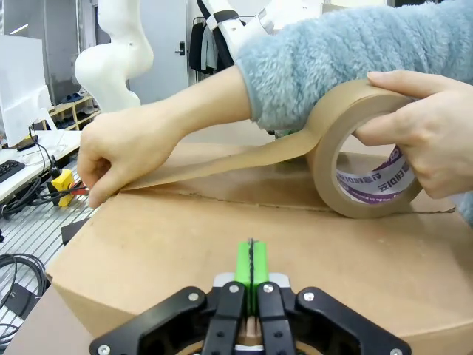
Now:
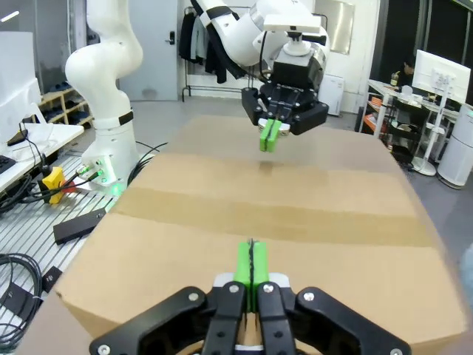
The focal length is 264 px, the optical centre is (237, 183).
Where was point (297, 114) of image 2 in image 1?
moved
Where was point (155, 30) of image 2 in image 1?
[165, 40]
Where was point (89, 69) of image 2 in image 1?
[98, 67]
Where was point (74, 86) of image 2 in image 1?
[84, 87]
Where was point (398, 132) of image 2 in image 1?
hidden
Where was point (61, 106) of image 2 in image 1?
[73, 117]
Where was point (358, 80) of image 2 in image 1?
hidden
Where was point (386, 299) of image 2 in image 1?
[423, 279]
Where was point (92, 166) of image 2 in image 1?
hidden
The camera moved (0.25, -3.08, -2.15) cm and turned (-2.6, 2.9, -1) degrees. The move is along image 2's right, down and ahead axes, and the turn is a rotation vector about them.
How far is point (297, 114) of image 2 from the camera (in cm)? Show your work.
Same point in image 1: it moved, so can't triangulate
Estimated depth: about 33.4 cm
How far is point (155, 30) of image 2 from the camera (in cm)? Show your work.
Same point in image 1: (165, 40)
Lens distortion: too large to triangulate
Estimated depth: about 323.3 cm
